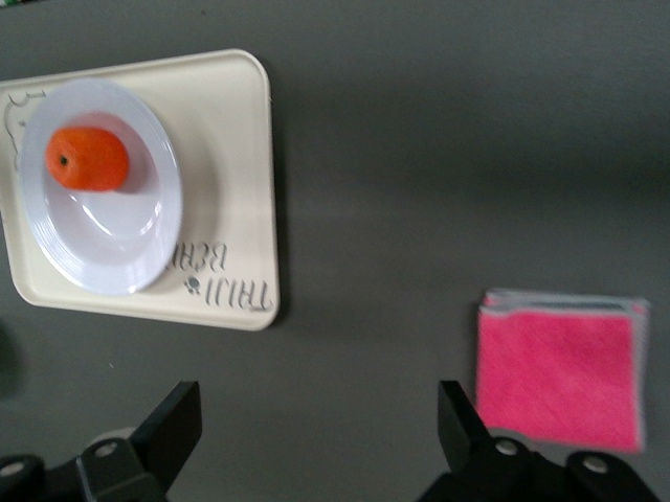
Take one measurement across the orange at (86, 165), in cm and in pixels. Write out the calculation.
True size ~ 6.5 cm
Opposite edges: (85, 191), (89, 127)
Size in the image = sqrt((89 - 85)**2 + (191 - 127)**2) = 64 px
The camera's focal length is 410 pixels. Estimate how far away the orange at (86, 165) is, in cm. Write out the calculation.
Distance = focal length * true size / size in the image = 410 * 6.5 / 64 = 41.6 cm
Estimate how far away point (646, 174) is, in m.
0.29
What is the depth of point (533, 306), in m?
0.32
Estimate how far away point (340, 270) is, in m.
0.38
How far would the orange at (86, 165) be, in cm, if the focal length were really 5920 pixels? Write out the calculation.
Distance = focal length * true size / size in the image = 5920 * 6.5 / 64 = 601.2 cm
